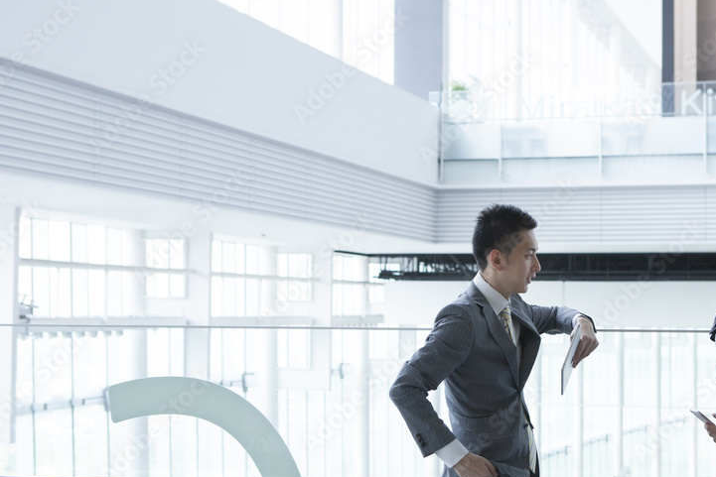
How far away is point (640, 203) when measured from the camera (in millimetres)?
12493

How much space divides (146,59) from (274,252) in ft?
21.8

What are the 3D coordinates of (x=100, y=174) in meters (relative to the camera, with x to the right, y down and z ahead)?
(-2.07, -0.52, 7.56)

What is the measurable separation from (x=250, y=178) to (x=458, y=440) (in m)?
7.49

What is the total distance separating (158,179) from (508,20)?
10504 mm

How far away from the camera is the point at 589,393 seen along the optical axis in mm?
4116

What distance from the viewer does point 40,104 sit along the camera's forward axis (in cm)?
688

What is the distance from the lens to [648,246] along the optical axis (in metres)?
12.9

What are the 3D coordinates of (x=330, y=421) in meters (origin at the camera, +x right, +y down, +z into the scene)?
(-0.11, 0.74, 3.66)

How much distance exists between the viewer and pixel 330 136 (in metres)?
10.8

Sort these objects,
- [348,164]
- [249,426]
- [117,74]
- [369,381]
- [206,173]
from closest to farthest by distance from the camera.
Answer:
[249,426] → [369,381] → [117,74] → [206,173] → [348,164]

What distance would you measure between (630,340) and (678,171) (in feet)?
29.6

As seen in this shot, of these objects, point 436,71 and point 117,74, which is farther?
point 436,71

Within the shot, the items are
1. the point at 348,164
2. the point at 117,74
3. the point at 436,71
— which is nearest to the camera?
the point at 117,74

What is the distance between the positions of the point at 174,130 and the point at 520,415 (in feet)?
21.4

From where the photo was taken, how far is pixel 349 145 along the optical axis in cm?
1114

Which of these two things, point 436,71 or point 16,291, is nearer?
point 16,291

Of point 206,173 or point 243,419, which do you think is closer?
point 243,419

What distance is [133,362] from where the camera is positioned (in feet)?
11.0

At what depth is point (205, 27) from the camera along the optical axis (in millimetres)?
8542

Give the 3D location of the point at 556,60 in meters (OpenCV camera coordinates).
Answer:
(4.10, -3.67, 18.87)

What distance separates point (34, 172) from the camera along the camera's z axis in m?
6.88

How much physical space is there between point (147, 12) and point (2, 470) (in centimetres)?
501
